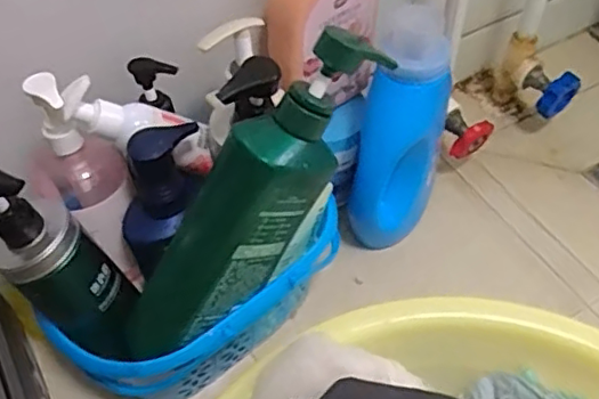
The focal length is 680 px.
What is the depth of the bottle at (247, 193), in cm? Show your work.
Endpoints: (343, 28), (156, 357)
Physical size ≈ 26.7 cm
Size in pixels = √((343 − 156)² + (357 − 28)²) = 378 px
Depth = focal length × physical size / size in pixels = 680 × 26.7 / 378 = 48.0 cm
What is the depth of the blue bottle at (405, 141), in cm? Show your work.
Endpoints: (424, 3), (380, 249)
Physical size ≈ 23.0 cm
Size in pixels = √((424 − 380)² + (249 − 3)²) = 250 px
Depth = focal length × physical size / size in pixels = 680 × 23.0 / 250 = 62.6 cm
